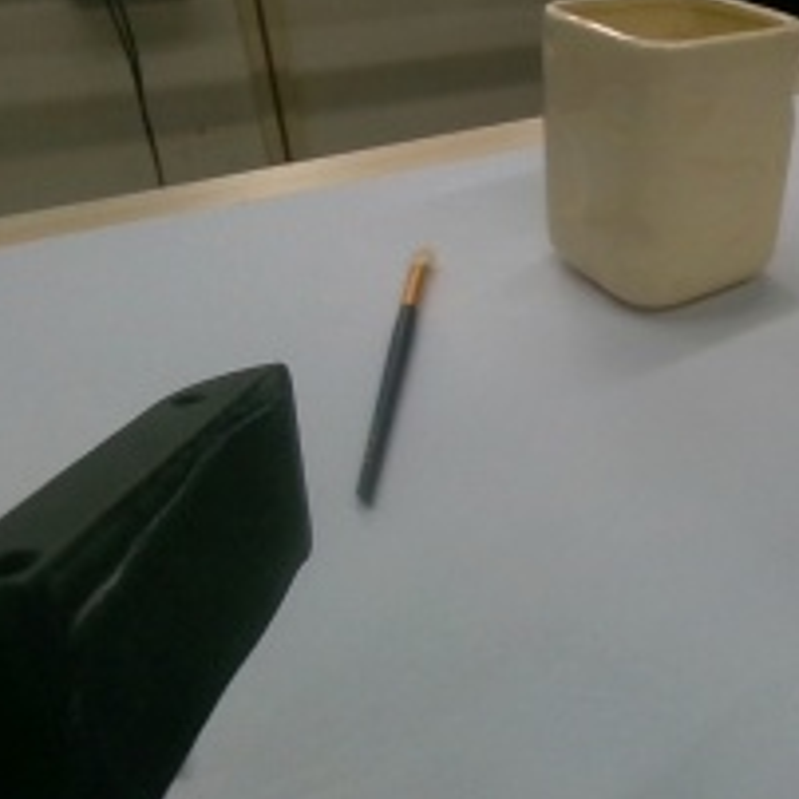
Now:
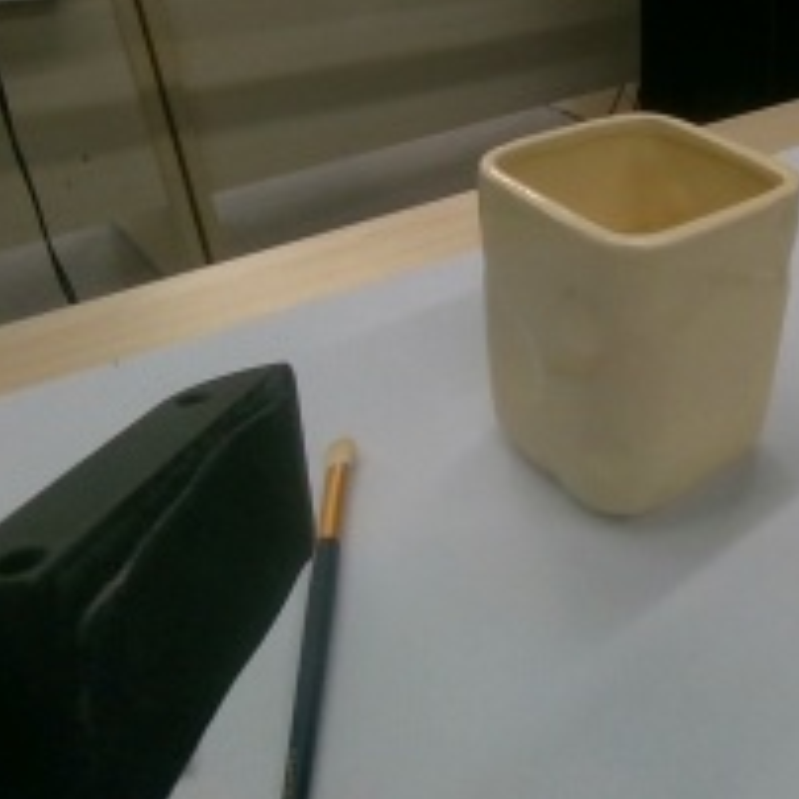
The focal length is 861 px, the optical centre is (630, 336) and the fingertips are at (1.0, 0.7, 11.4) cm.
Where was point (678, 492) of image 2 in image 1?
[695, 293]
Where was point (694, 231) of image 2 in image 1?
[706, 41]
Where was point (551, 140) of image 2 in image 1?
[608, 1]
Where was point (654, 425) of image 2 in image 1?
[673, 214]
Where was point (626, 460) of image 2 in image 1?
[649, 247]
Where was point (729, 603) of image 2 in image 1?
[730, 369]
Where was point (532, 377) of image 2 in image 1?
[578, 189]
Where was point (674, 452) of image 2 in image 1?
[690, 246]
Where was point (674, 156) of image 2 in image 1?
[704, 22]
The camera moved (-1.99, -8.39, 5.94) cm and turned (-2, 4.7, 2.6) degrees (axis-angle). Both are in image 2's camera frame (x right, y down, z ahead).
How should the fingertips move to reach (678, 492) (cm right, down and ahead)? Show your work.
Same point in image 1: (695, 293)
Lens distortion: small
Corrected for the turn = (695, 293) rotated by (2, -4.7, -2.6) degrees = (622, 262)
Shift in y = 262 − 492 = -230 px
Pixels from centre = 262 − 336 = -74 px
Depth = (focal length × move down − pixels from centre × move ahead) ÷ shift = (861 × (-8.39) − (-74) × 5.94) ÷ (-230) = (-7223.79 − (-439.56)) ÷ (-230) = -6784.23 ÷ (-230) = 29.5 cm
Right of the camera = (x − centre x) × depth ÷ focal length = (678 − 630) × 29.5 ÷ 861 = 1.6 cm
Down from the camera = (y − centre y) × depth ÷ focal length = (492 − 336) × 29.5 ÷ 861 = 5.3 cm
Offset = (right, down, depth) − fingertips = (1.6, 5.3, 29.5) − (1.0, 0.7, 11.4) = (0.6, 4.6, 18.1) cm
Between the fingers? no
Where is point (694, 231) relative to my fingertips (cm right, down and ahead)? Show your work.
Same point in image 1: (706, 41)
Lens distortion: small
Corrected for the turn = (706, 41) rotated by (2, -4.7, -2.6) degrees = (621, 6)
Shift in y = 6 − 231 = -225 px
Pixels from centre = 6 − 336 = -330 px
Depth = (focal length × move down − pixels from centre × move ahead) ÷ shift = (861 × (-8.39) − (-330) × 5.94) ÷ (-225) = (-7223.79 − (-1960.2)) ÷ (-225) = -5263.59 ÷ (-225) = 23.4 cm
Right of the camera = (x − centre x) × depth ÷ focal length = (694 − 630) × 23.4 ÷ 861 = 1.7 cm
Down from the camera = (y − centre y) × depth ÷ focal length = (231 − 336) × 23.4 ÷ 861 = -2.9 cm
Offset = (right, down, depth) − fingertips = (1.7, -2.9, 23.4) − (1.0, 0.7, 11.4) = (0.7, -3.6, 12.0) cm
Between the fingers? no
